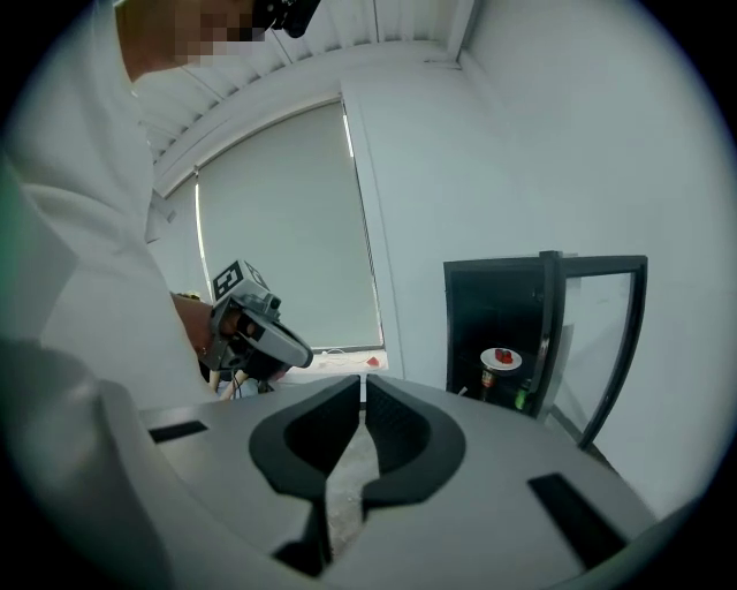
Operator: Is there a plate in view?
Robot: Yes
